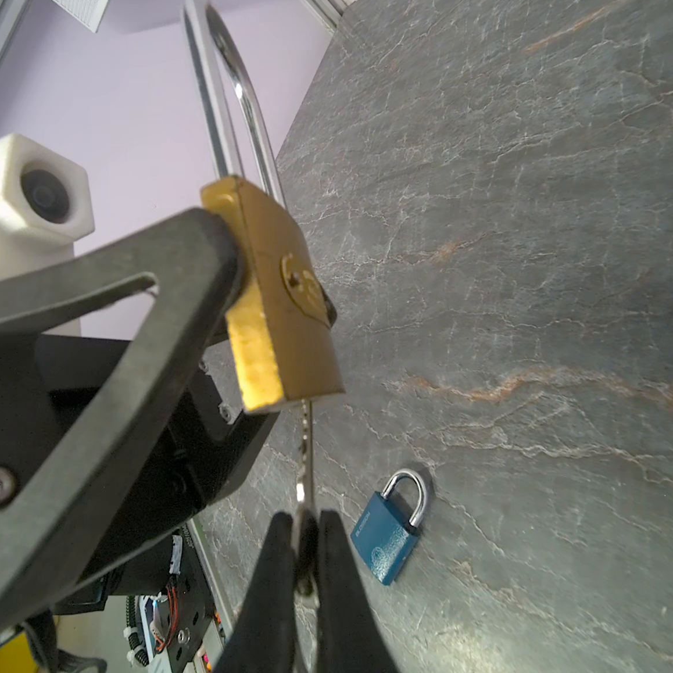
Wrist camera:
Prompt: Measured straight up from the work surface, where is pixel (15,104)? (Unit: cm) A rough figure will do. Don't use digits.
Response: thirty-three centimetres

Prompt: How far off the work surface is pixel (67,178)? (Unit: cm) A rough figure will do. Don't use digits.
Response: twenty-four centimetres

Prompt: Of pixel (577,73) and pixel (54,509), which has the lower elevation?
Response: pixel (577,73)

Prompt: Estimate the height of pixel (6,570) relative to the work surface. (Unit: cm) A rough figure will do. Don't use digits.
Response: twenty-two centimetres

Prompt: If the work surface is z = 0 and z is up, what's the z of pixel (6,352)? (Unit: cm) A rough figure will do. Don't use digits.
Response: twenty-three centimetres

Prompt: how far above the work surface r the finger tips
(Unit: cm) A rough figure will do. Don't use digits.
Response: seventeen centimetres

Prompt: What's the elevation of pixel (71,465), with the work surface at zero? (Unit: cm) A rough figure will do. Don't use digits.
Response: twenty-two centimetres

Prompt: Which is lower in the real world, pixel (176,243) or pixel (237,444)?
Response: pixel (237,444)

